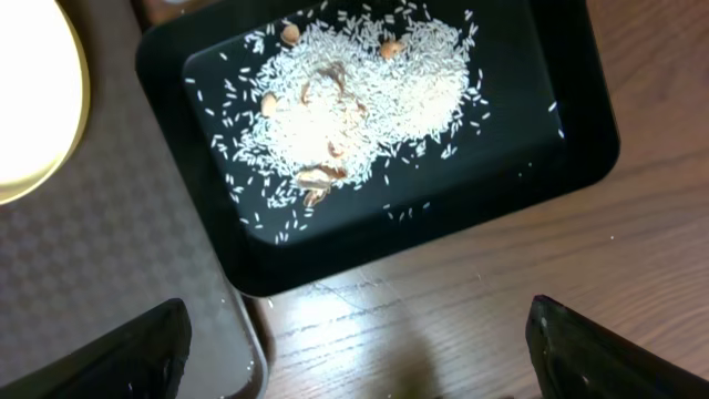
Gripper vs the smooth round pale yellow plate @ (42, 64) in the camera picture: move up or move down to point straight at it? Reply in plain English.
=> Move up in the image.
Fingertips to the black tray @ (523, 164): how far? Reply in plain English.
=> It's 222 millimeters.
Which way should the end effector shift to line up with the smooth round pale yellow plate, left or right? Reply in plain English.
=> Should be left.
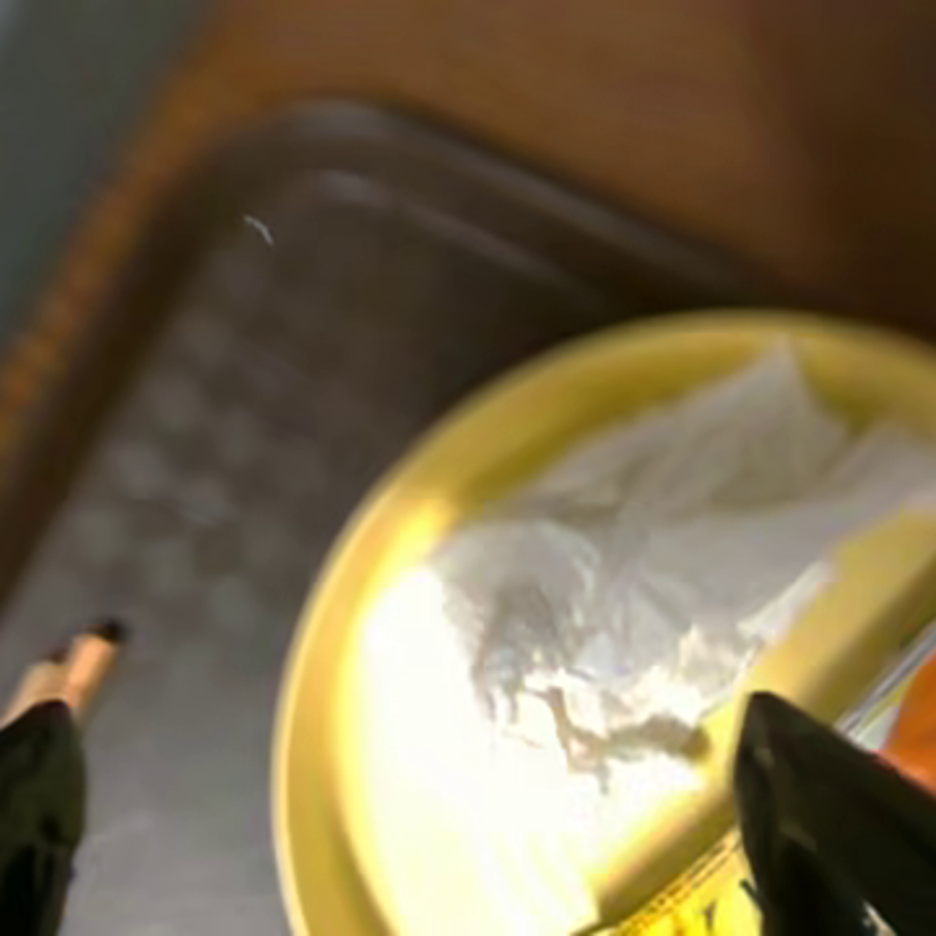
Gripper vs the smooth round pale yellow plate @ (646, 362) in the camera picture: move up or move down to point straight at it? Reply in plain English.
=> Move up in the image.
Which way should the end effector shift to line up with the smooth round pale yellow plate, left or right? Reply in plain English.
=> Should be right.
